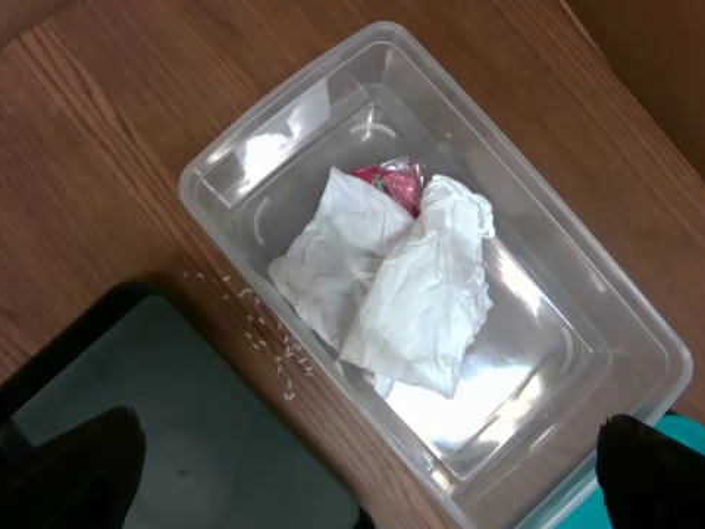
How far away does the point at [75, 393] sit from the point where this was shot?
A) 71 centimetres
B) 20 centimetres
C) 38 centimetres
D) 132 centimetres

C

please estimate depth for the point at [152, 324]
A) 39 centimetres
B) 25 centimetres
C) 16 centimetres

A

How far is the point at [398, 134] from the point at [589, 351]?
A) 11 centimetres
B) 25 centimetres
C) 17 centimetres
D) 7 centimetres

B

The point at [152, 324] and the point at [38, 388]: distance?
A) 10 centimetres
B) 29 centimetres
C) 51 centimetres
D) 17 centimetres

A

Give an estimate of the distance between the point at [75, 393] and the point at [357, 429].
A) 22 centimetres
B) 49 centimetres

A

